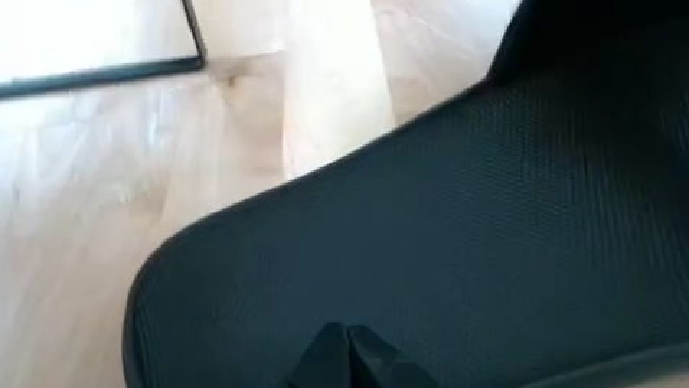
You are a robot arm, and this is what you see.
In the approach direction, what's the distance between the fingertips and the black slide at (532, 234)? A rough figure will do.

3 cm.

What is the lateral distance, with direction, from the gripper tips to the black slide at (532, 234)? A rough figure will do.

Right 5 cm.

